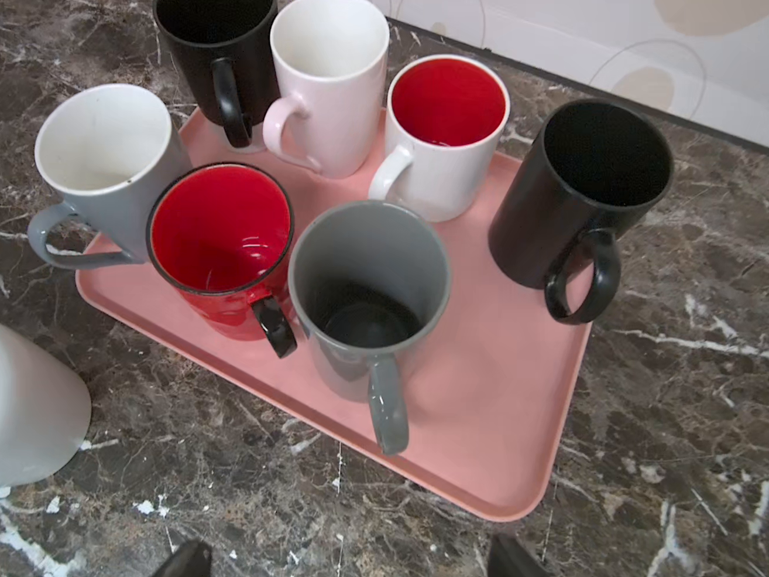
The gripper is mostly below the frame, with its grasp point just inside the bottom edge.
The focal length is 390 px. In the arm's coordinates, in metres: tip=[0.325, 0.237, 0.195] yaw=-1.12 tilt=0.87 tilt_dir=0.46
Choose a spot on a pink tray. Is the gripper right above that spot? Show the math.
Pink tray: at (490, 388)
Where the gripper would land: (351, 532)
Offset right in the image: about 0.102 m
Offset up in the image: about 0.089 m
Image right, in the arm's axes = (cos(yaw), sin(yaw)) = (cos(-1.12), sin(-1.12)) = (0.436, -0.900)
Image up, in the arm's axes = (-sin(yaw), cos(yaw)) = (0.900, 0.436)
Move = offset right * image right + offset up * image up = 0.102 * (0.436, -0.900) + 0.089 * (0.900, 0.436) = (0.125, -0.053) m
New position = tip + move = (0.325, 0.237) + (0.125, -0.053) = (0.450, 0.184) m
Distance to move = sqrt(0.125^2 + (-0.053)^2) = 0.136 m
Lined up (within 0.02 m)? 0.136 >= 0.02, so no
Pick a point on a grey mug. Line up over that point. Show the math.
Grey mug: at (369, 261)
Where the gripper would land: (351, 532)
Offset right in the image: about 0.012 m
Offset up in the image: about 0.143 m
Image right, in the arm's axes = (cos(yaw), sin(yaw)) = (cos(-1.12), sin(-1.12)) = (0.436, -0.900)
Image up, in the arm's axes = (-sin(yaw), cos(yaw)) = (0.900, 0.436)
Move = offset right * image right + offset up * image up = 0.012 * (0.436, -0.900) + 0.143 * (0.900, 0.436) = (0.134, 0.052) m
New position = tip + move = (0.325, 0.237) + (0.134, 0.052) = (0.459, 0.289) m
Distance to move = sqrt(0.134^2 + 0.052^2) = 0.144 m
Lined up before the move (within 0.02 m)? 0.144 >= 0.02, so no
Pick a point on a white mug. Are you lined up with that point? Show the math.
White mug: at (330, 34)
Where the gripper would land: (351, 532)
Offset right in the image: about -0.015 m
Offset up in the image: about 0.312 m
Image right, in the arm's axes = (cos(yaw), sin(yaw)) = (cos(-1.12), sin(-1.12)) = (0.436, -0.900)
Image up, in the arm's axes = (-sin(yaw), cos(yaw)) = (0.900, 0.436)
Move = offset right * image right + offset up * image up = -0.015 * (0.436, -0.900) + 0.312 * (0.900, 0.436) = (0.274, 0.150) m
New position = tip + move = (0.325, 0.237) + (0.274, 0.150) = (0.599, 0.387) m
Distance to move = sqrt(0.274^2 + 0.150^2) = 0.312 m
Lined up (within 0.02 m)? 0.312 >= 0.02, so no
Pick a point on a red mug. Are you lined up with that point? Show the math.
Red mug: at (221, 220)
Where the gripper would land: (351, 532)
Offset right in the image: about -0.091 m
Offset up in the image: about 0.186 m
Image right, in the arm's axes = (cos(yaw), sin(yaw)) = (cos(-1.12), sin(-1.12)) = (0.436, -0.900)
Image up, in the arm's axes = (-sin(yaw), cos(yaw)) = (0.900, 0.436)
Move = offset right * image right + offset up * image up = -0.091 * (0.436, -0.900) + 0.186 * (0.900, 0.436) = (0.128, 0.163) m
New position = tip + move = (0.325, 0.237) + (0.128, 0.163) = (0.453, 0.400) m
Distance to move = sqrt(0.128^2 + 0.163^2) = 0.207 m
Lined up (within 0.02 m)? 0.207 >= 0.02, so no
